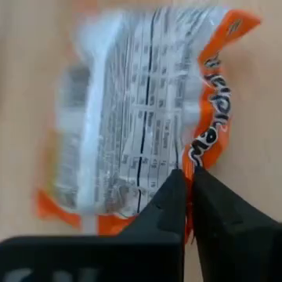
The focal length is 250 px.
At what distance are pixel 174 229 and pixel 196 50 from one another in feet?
0.291

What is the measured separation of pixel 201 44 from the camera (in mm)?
119

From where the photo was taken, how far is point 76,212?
12.6 cm

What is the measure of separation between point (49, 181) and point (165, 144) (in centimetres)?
6.8

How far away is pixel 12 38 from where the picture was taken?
0.716 ft

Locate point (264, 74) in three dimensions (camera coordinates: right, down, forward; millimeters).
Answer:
(75, -41, 149)

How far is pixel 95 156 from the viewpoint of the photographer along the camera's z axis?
0.123 m

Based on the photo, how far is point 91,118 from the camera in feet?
0.409

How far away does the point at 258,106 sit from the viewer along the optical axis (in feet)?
0.471

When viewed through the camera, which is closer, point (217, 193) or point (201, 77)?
point (217, 193)

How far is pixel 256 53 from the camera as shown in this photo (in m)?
0.154

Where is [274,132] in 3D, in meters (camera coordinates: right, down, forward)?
(0.075, -0.005, 0.137)

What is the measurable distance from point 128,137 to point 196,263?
75 millimetres

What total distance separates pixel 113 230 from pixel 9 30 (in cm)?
19.5

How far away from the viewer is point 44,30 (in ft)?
0.691

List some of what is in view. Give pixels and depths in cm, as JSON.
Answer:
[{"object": "orange-edged Maruchan noodle packet", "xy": [128, 117], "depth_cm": 12.3}]

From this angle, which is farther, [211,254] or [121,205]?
[121,205]

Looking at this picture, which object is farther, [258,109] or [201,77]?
[258,109]
